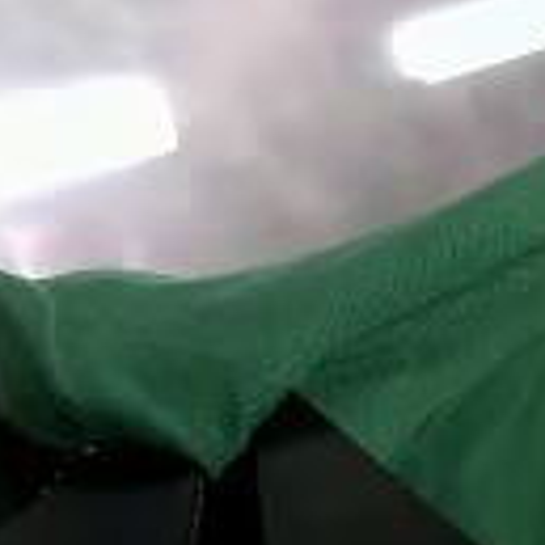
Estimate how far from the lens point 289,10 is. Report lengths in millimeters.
The range from the camera to point 289,10 is 378 millimeters.
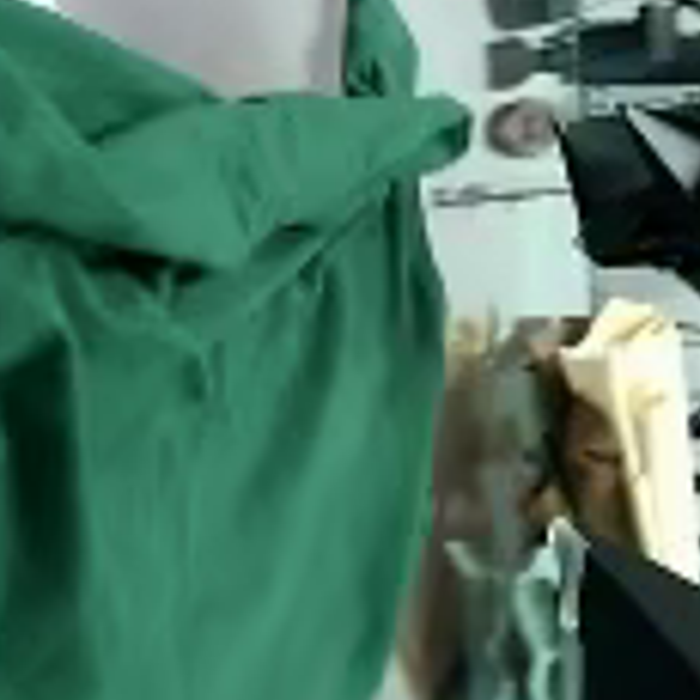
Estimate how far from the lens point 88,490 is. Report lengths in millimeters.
The range from the camera to point 88,490 is 429 millimeters.
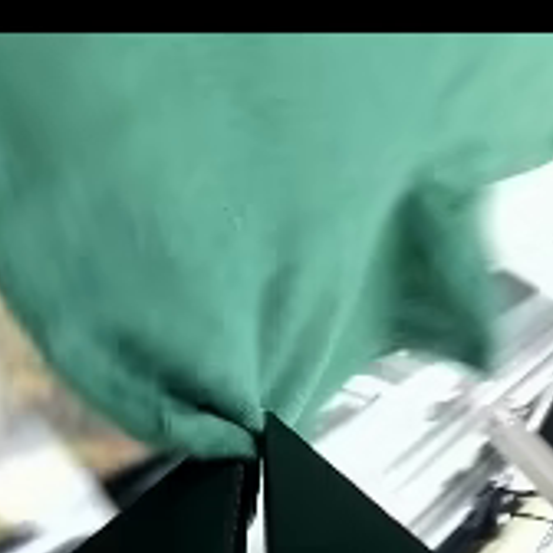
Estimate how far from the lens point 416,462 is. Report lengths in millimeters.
The range from the camera to point 416,462 is 509 millimeters.
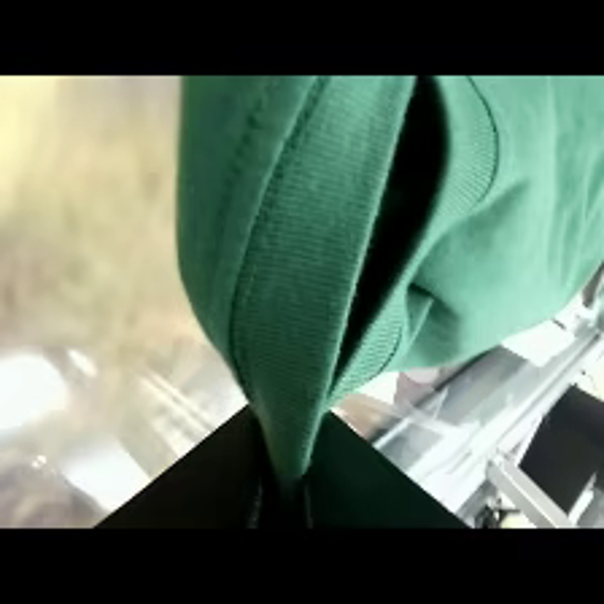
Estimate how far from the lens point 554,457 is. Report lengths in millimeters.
The range from the camera to point 554,457 is 692 millimeters.
